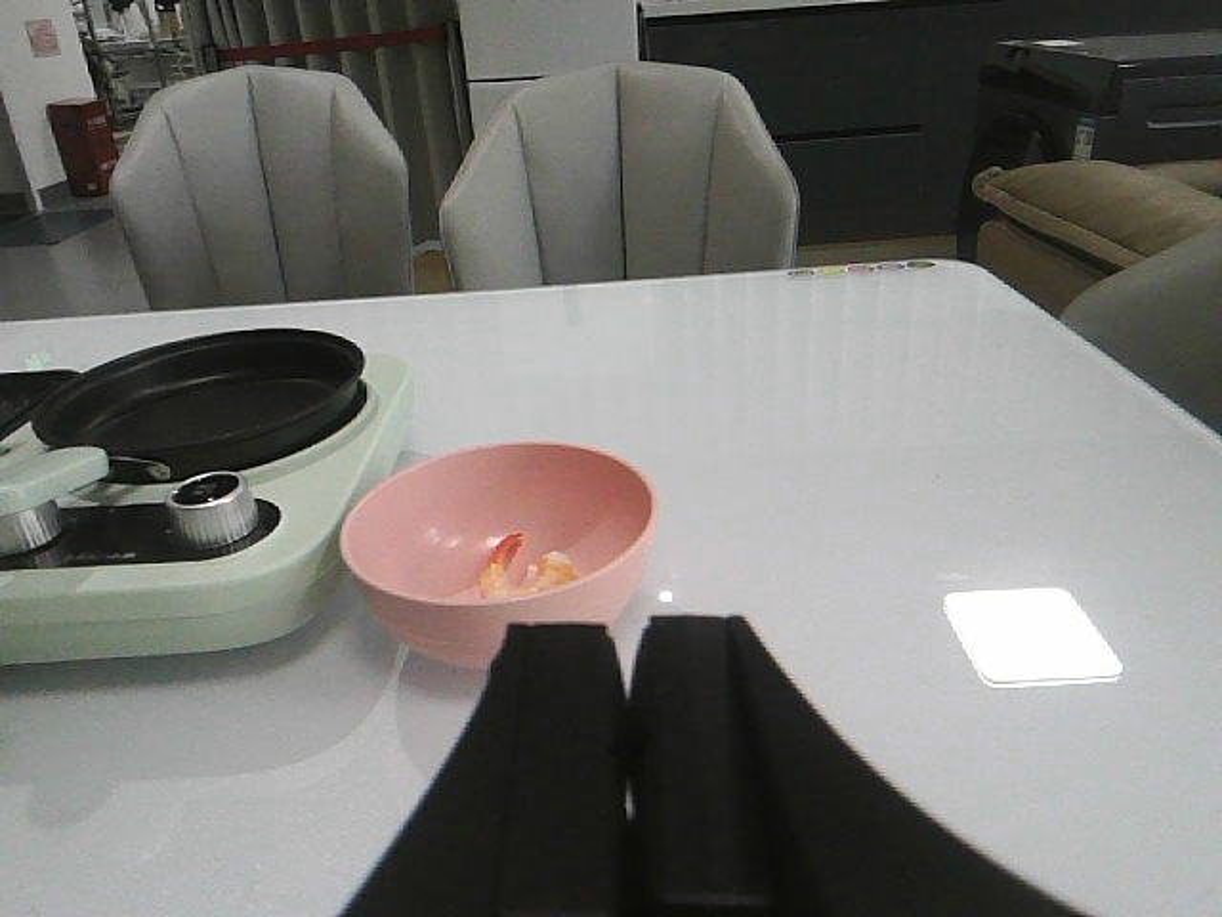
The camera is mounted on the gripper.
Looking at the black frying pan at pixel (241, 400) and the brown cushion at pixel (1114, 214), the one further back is the brown cushion.
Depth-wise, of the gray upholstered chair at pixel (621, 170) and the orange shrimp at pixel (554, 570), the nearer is the orange shrimp.
